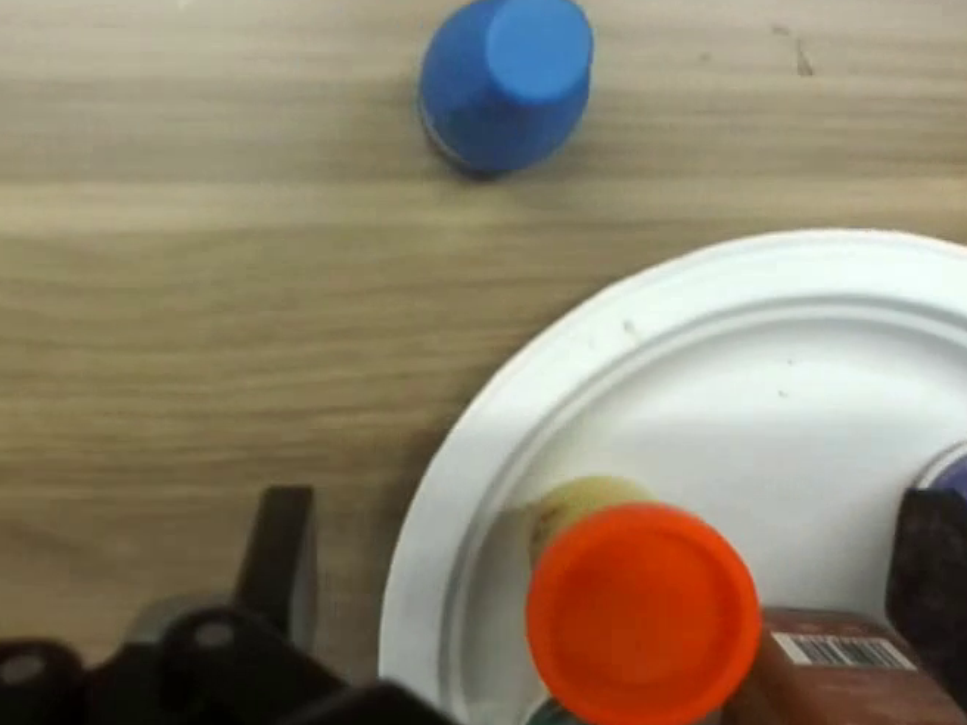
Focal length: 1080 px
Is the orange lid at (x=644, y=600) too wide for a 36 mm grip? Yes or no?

Yes.

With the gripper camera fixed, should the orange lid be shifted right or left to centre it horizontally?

Left.

